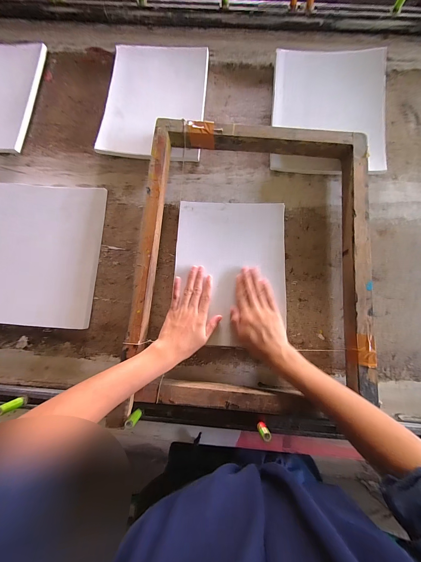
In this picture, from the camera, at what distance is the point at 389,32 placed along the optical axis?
1.670 ft

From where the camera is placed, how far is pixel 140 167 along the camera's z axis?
0.479 meters

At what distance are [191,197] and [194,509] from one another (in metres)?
0.459

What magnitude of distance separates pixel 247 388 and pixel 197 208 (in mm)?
336

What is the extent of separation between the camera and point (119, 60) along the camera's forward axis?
507 mm

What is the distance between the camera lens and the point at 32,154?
488 mm

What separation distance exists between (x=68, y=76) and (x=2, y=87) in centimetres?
13.7

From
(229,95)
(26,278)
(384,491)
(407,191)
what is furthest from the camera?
(229,95)

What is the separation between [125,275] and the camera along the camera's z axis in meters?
0.438

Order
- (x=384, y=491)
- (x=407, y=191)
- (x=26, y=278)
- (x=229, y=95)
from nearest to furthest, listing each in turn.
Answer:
(x=384, y=491) < (x=26, y=278) < (x=407, y=191) < (x=229, y=95)

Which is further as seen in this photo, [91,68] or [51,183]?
[91,68]

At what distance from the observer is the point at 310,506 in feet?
0.629

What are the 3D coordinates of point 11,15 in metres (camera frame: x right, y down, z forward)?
(-0.481, -0.641, 0.554)

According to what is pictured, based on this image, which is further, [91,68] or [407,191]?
[91,68]

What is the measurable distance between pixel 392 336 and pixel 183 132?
1.788 feet

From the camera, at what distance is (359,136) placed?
428 mm

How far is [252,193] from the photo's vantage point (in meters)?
0.470

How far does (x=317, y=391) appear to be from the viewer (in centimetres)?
32.0

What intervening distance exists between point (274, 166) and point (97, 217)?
1.222 ft

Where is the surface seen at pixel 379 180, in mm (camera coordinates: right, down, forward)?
(347, -206, 470)

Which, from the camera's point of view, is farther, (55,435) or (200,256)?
(200,256)

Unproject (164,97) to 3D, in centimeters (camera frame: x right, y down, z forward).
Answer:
(-10.0, -39.6, 49.4)

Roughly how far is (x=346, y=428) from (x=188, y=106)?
2.097ft
